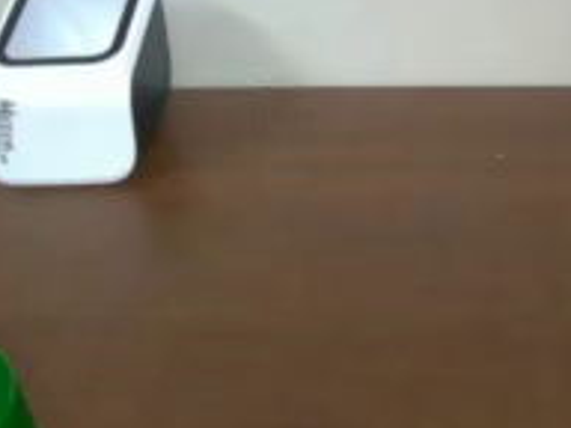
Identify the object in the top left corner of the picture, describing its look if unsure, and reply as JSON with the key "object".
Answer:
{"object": "white and dark grey box-shaped device with a black-rimmed panel on top"}
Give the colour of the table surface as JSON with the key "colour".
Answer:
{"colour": "brown"}
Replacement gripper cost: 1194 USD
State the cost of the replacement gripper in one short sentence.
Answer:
The replacement gripper costs 1194 USD.
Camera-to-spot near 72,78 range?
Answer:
0.528 meters.
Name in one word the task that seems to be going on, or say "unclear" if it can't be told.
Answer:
Unclear
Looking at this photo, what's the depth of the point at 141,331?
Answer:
0.428 meters.
